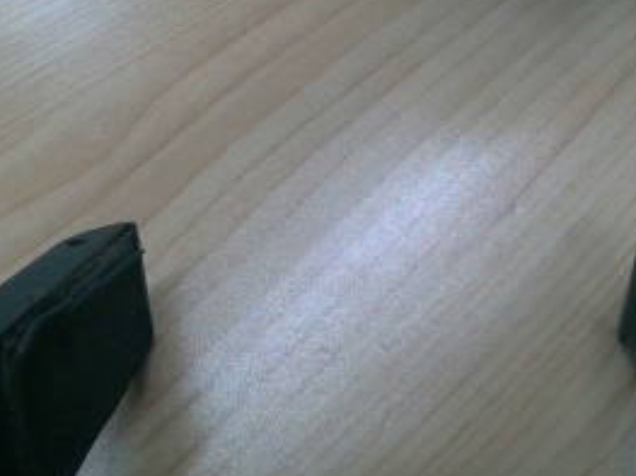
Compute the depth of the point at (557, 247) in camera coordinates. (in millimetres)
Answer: 104 mm.
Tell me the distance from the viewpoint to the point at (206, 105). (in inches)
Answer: 4.8 in.
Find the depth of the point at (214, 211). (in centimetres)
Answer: 11.1 cm.
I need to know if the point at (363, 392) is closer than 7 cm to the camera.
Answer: No.
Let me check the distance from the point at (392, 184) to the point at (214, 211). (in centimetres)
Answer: 3.8 cm.
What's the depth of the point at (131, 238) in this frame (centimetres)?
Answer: 8.6 cm.
